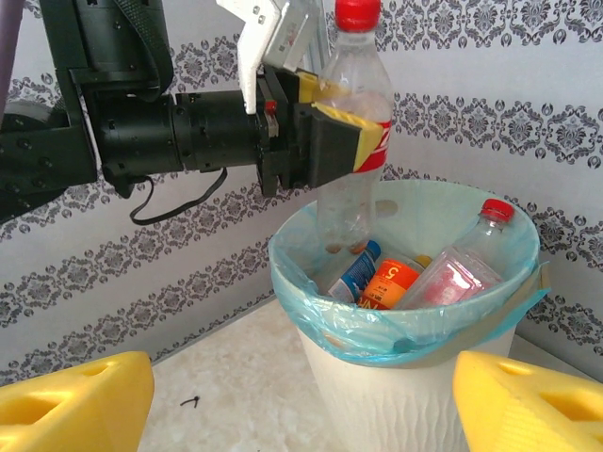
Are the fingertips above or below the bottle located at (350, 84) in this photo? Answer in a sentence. The fingertips appear below the bottle located at (350, 84) in the photo.
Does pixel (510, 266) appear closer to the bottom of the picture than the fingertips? No.
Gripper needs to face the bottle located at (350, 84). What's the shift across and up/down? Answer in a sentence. You'd go 36 millimeters right and 51 millimeters up.
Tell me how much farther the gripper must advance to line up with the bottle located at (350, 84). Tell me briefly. 215 millimeters more.
